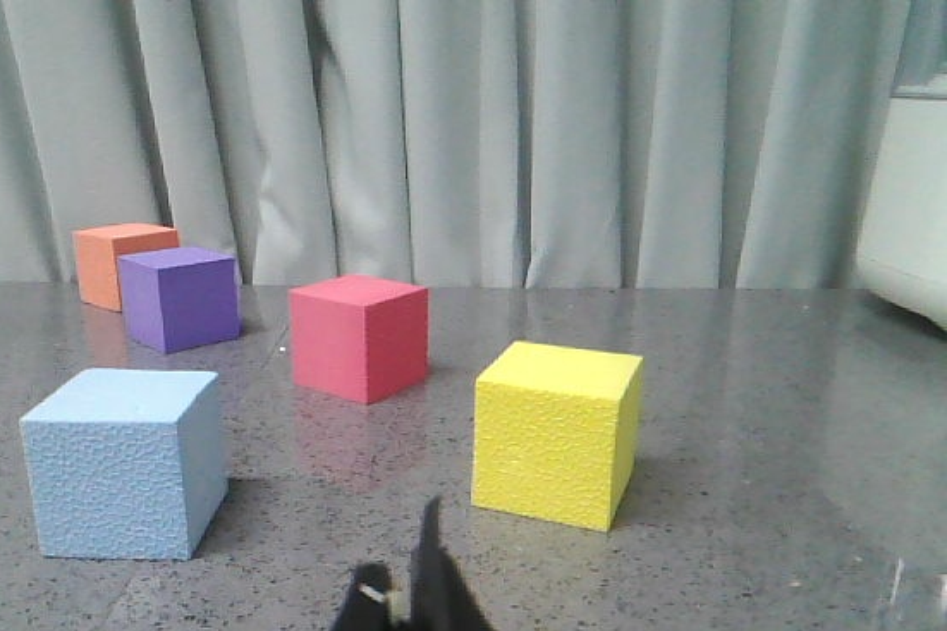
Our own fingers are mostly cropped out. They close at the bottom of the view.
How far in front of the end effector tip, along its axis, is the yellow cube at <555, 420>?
Something like 8.7 inches.

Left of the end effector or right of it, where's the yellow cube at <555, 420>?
The yellow cube at <555, 420>? right.

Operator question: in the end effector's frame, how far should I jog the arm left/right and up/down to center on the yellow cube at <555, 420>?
Move the gripper 2.5 inches to the right and 2.4 inches down.

